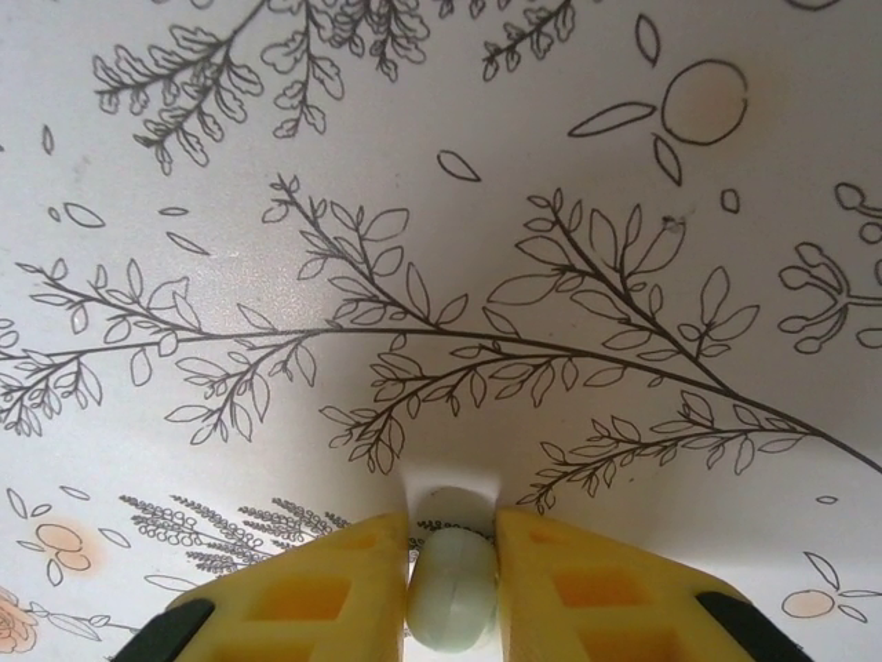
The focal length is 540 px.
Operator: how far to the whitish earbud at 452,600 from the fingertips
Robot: 1.2 centimetres.
